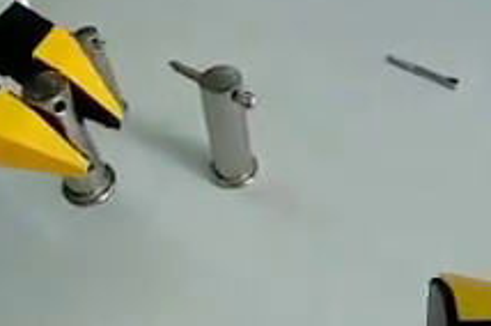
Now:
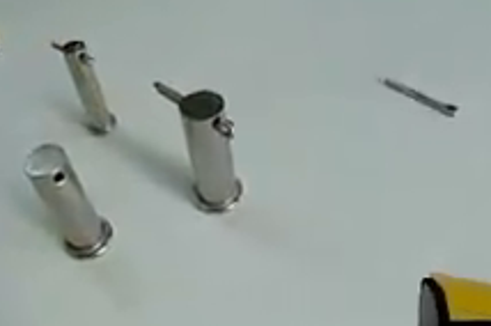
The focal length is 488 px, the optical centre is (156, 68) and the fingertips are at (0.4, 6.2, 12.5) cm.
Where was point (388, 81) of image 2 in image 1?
[391, 58]
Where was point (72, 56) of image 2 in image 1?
[85, 41]
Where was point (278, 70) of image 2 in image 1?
[286, 50]
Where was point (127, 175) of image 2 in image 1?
[143, 154]
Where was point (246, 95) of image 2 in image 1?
[259, 72]
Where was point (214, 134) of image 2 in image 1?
[233, 106]
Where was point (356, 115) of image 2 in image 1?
[362, 93]
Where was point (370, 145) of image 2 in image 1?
[377, 120]
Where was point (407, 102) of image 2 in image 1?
[410, 77]
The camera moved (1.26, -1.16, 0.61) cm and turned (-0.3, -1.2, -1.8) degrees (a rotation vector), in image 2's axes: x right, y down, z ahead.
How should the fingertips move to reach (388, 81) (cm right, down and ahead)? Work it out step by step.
Match in image 1: (391, 58)
Lens distortion: too large to triangulate
Depth by eye ≈ 28.6 cm
Right of the camera ≈ 14.8 cm
Down from the camera ≈ 0.8 cm
From the fingertips = (right, down, depth) − fingertips = (14.8, 0.8, 28.6) − (0.4, 6.2, 12.5) = (14.4, -5.4, 16.1) cm
If I closed now, would that point be between the fingertips? no
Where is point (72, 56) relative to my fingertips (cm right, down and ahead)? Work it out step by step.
Match in image 1: (85, 41)
Lens distortion: small
Corrected for the turn = (85, 41) rotated by (0.3, 1.2, 1.8) degrees = (96, 36)
Parallax in x = 96 − 72 = 24 px
Pixels from centre = 96 − 156 = -60 px
Depth = (focal length × move right − pixels from centre × move ahead) / parallax = (488 × 1.26 − (-60) × 0.61) / 24 = (614.88 − (-36.6)) / 24 = 651.48 / 24 = 27.1 cm
Right of the camera = (x − centre x) × depth / focal length = (72 − 156) × 27.1 / 488 = -4.7 cm
Down from the camera = (y − centre y) × depth / focal length = (56 − 68) × 27.1 / 488 = -0.7 cm
From the fingertips = (right, down, depth) − fingertips = (-4.7, -0.7, 27.1) − (0.4, 6.2, 12.5) = (-5.1, -6.9, 14.6) cm
If I closed now, would that point be between the fingertips? no
